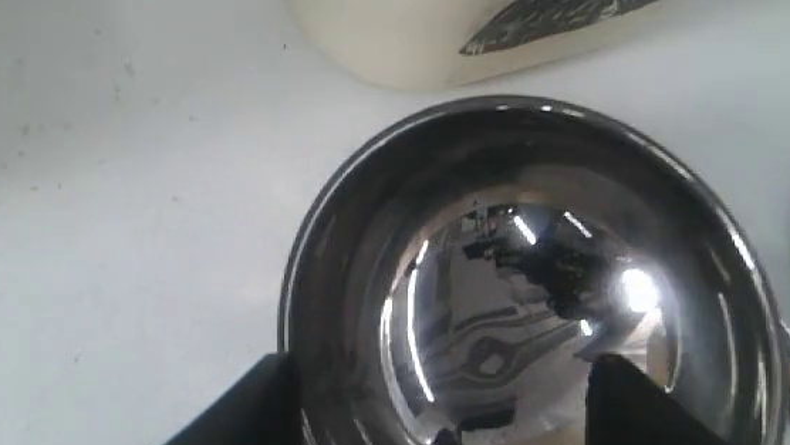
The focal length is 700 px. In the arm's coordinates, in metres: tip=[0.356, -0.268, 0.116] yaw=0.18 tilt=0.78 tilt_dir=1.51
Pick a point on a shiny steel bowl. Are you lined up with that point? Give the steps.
Shiny steel bowl: pixel (506, 240)
Where the gripper would land if lowered vertically: (396, 431)
Error right in the image ≈ 0.026 m
Error up in the image ≈ 0.046 m
Image right, in the arm's axes = (cos(yaw), sin(yaw)) = (cos(0.18), sin(0.18)) = (0.984, 0.179)
Image up, in the arm's axes = (-sin(yaw), cos(yaw)) = (-0.179, 0.984)
Move = error right × image right + error up × image up = 0.026 × (0.984, 0.179) + 0.046 × (-0.179, 0.984) = (0.017, 0.050) m
New position = tip + move = (0.356, -0.268) + (0.017, 0.050) = (0.373, -0.218) m
Distance to move = √(0.017² + 0.050²) = 0.053 m
Lined up (within 0.02 m)? 0.053 ≥ 0.02, so no
